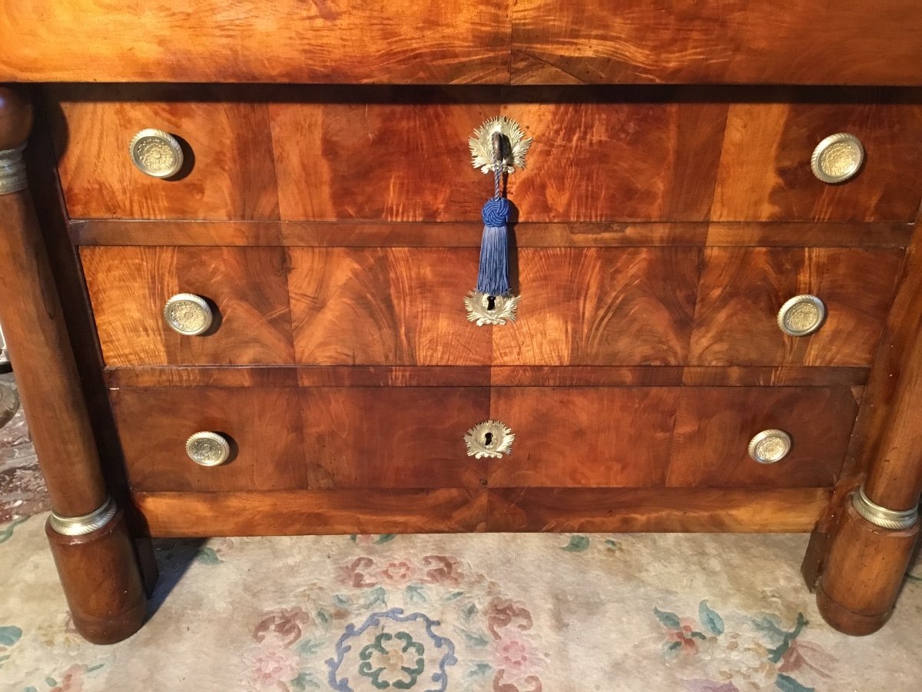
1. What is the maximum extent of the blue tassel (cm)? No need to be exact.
10 cm
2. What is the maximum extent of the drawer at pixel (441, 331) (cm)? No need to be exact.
88 cm
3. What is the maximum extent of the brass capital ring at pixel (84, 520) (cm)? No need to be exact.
8 cm
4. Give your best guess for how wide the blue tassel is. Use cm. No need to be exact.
3 cm
